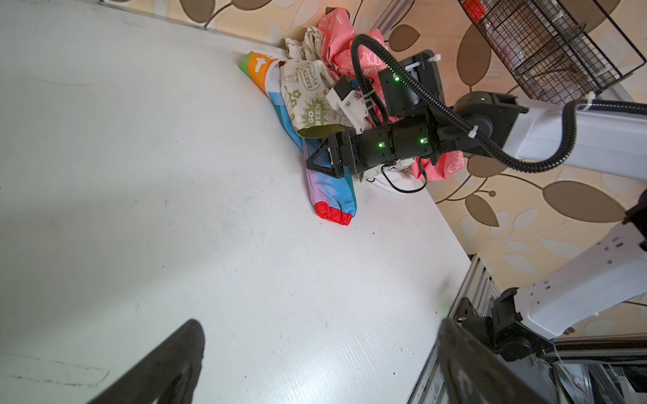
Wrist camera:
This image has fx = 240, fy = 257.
(1) What's the distance from my viewpoint to the spot at pixel (274, 338)?
A. 28.7 cm B. 20.0 cm
Solution: A. 28.7 cm
(2) Checking: how far is the spot at pixel (248, 11) from my camera right now?
A. 68.7 cm B. 48.9 cm
Solution: B. 48.9 cm
(3) I need to know: is the spot at pixel (324, 30) nearer the camera than the spot at pixel (162, 269) is?
A. No B. Yes
Solution: A. No
(4) camera to the spot at pixel (312, 157) distance pls
A. 40.2 cm B. 25.7 cm
Solution: A. 40.2 cm
(5) What depth would a depth sensor at the camera report for the spot at pixel (113, 291)?
A. 87.3 cm B. 43.9 cm C. 22.0 cm
Solution: C. 22.0 cm
(6) Checking: how far is the spot at pixel (480, 23) from my camera right now?
A. 52.6 cm B. 21.5 cm C. 33.7 cm
Solution: A. 52.6 cm
(7) Distance, the spot at pixel (324, 30) to the spot at pixel (274, 338)?
A. 63.7 cm B. 221.2 cm C. 146.1 cm D. 96.5 cm
Solution: A. 63.7 cm
